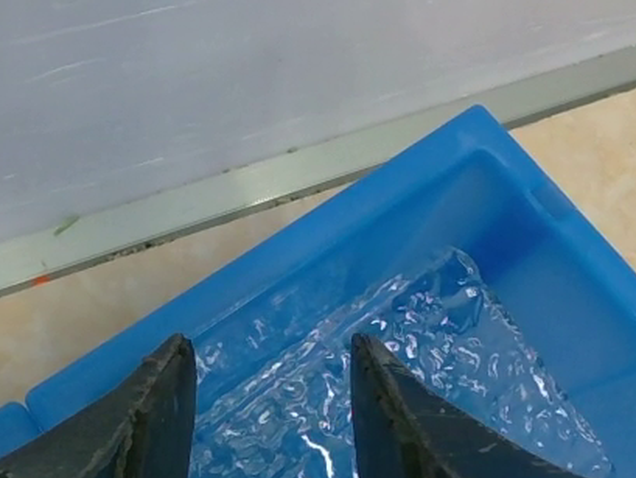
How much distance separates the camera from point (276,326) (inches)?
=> approx. 7.2 inches
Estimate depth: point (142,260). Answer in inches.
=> approx. 11.1 inches
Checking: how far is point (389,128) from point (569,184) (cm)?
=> approx. 9.4 centimetres
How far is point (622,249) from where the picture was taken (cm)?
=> approx. 33.3 centimetres
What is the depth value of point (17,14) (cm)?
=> approx. 20.1 centimetres
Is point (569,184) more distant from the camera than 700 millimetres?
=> no
